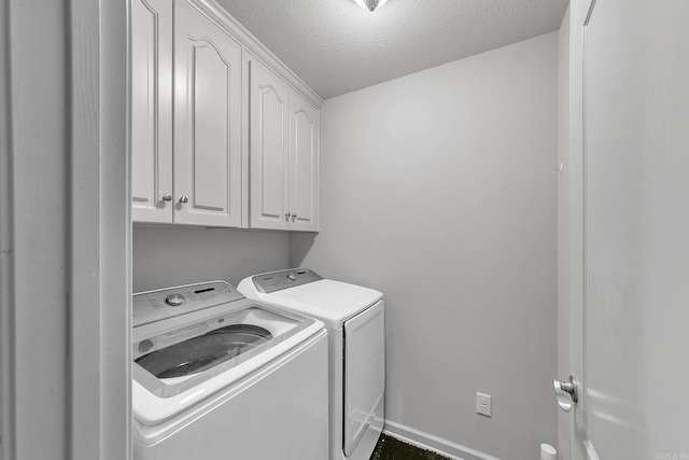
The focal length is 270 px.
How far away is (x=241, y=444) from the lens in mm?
755

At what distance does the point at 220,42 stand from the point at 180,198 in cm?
82

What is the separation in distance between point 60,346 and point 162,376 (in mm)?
730

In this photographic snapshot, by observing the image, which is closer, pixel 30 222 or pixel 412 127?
pixel 30 222

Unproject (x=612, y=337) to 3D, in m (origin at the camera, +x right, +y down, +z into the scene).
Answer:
(0.51, 0.20, 0.51)

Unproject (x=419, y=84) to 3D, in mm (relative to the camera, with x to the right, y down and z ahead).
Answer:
(501, -974, 1789)

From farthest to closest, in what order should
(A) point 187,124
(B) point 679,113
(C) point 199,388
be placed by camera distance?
(A) point 187,124, (C) point 199,388, (B) point 679,113

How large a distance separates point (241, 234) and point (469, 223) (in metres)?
1.51

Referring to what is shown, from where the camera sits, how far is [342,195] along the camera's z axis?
81.3 inches

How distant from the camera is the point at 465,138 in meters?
1.65

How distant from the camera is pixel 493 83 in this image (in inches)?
62.1

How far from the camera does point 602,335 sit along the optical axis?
55cm

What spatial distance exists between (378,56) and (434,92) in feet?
1.40

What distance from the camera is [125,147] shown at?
35 centimetres

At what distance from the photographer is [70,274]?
298 millimetres

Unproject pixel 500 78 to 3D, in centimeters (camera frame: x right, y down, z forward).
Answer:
(91, -89, 156)

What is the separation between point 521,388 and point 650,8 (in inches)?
68.2

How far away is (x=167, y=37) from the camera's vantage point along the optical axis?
1.09 m

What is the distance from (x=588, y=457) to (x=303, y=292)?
1325 millimetres

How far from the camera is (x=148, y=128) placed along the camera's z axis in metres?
1.03

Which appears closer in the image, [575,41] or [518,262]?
[575,41]

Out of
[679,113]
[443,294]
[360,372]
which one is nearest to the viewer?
[679,113]

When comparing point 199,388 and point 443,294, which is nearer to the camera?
point 199,388
